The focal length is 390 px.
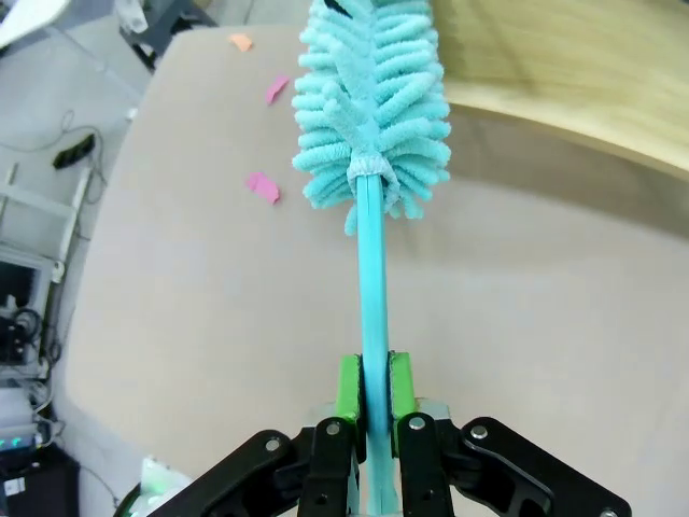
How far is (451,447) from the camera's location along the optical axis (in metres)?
0.10

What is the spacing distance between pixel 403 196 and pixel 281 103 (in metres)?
0.34

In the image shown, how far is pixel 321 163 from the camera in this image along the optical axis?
0.528ft

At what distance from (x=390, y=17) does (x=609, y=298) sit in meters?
0.33

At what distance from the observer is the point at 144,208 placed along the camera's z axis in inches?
18.31

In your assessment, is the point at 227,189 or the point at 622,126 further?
the point at 227,189

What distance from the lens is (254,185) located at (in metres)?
0.43

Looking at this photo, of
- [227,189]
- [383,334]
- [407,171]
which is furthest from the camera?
[227,189]

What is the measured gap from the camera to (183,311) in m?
0.43

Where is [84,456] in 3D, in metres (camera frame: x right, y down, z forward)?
(-1.263, 0.908, 1.398)

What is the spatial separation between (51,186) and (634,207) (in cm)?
243.3

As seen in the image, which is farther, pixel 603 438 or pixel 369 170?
pixel 603 438

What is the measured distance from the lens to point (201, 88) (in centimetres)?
47.8

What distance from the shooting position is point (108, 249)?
0.47m

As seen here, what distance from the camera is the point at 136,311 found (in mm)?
444

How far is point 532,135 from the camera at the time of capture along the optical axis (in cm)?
37.8

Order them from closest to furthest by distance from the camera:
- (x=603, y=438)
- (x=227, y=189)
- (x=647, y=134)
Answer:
(x=647, y=134) < (x=603, y=438) < (x=227, y=189)

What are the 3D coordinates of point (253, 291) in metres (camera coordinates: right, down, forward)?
(-0.104, 0.028, 0.414)

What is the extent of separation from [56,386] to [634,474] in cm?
215.9

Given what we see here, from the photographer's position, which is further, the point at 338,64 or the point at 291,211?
the point at 291,211

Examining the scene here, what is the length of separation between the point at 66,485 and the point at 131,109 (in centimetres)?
189.5

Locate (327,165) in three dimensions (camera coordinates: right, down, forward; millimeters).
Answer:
(-9, -42, 162)

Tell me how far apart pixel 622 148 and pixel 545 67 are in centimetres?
7.6
